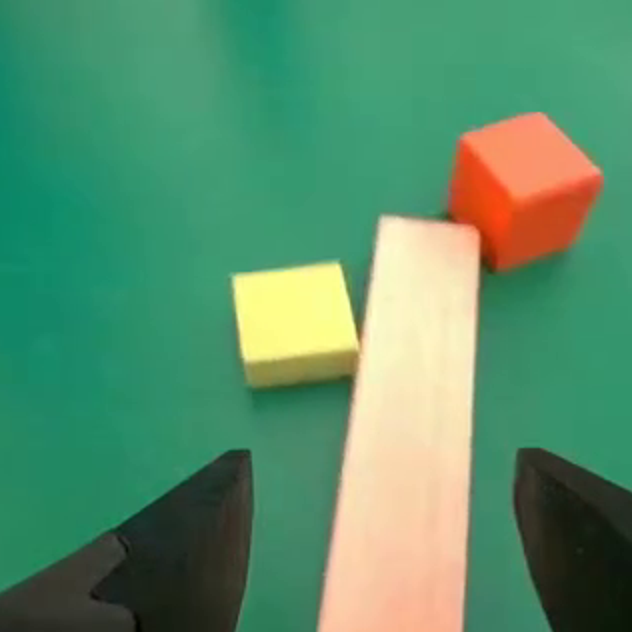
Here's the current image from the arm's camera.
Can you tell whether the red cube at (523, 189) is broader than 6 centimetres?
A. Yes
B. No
B
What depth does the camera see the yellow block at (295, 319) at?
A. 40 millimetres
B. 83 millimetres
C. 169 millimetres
C
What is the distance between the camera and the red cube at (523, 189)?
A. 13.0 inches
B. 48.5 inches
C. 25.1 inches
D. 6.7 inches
D
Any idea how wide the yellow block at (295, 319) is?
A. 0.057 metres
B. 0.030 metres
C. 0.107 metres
B
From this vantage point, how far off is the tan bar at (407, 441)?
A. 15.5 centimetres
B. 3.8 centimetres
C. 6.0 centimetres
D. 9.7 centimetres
A
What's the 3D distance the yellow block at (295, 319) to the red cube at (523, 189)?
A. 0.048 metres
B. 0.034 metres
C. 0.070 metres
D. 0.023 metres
C
